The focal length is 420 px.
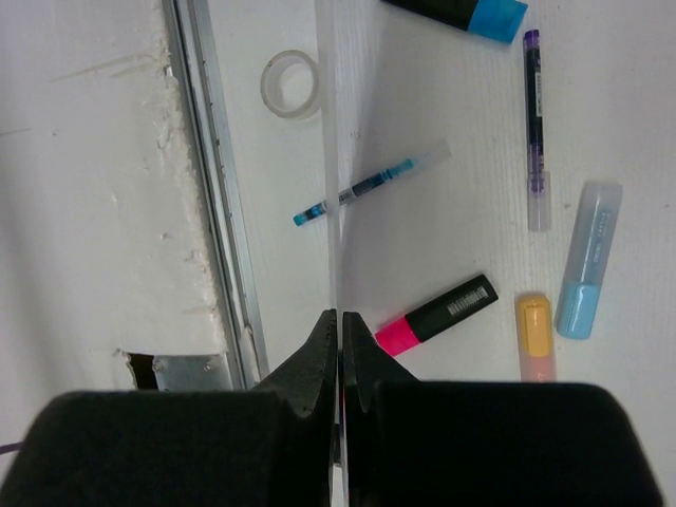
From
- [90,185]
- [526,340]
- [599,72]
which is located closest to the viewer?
[599,72]

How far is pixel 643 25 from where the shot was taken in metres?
0.271

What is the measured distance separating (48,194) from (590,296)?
514mm

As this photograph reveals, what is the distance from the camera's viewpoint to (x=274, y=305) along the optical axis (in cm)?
39.1

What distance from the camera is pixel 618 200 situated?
0.954 feet

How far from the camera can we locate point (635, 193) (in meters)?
0.292

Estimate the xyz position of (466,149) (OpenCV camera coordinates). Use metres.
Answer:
(0.094, -0.082, 0.316)

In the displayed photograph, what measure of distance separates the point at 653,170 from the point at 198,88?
364mm

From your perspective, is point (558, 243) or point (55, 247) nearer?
point (558, 243)

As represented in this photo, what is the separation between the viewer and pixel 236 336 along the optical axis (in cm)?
41.1

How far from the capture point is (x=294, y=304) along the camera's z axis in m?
0.385

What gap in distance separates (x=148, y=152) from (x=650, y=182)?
16.16 inches

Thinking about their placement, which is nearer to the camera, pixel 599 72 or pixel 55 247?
pixel 599 72

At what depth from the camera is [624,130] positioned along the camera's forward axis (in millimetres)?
286

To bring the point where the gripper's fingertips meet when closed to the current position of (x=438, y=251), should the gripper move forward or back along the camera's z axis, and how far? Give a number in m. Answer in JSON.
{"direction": "forward", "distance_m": 0.190}

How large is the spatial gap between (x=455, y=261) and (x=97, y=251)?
356 millimetres

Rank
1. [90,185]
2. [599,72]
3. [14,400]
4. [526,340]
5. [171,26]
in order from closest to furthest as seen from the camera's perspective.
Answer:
[599,72]
[526,340]
[171,26]
[90,185]
[14,400]

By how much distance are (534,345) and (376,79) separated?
24.0 cm

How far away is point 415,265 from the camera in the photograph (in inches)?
13.63

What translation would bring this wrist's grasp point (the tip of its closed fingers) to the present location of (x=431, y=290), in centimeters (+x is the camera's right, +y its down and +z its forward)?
(7.5, 0.6, 19.8)

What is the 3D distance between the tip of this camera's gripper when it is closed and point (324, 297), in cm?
22.7

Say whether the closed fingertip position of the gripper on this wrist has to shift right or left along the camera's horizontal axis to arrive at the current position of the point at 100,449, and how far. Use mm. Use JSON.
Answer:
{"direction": "left", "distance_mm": 16}

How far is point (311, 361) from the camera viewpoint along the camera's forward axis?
0.095 m

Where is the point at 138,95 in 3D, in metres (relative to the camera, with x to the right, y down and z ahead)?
(-0.186, -0.146, 0.374)

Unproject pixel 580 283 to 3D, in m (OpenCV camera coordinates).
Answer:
(0.174, 0.020, 0.303)

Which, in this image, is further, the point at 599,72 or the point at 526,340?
the point at 526,340

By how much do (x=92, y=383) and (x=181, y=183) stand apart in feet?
0.878
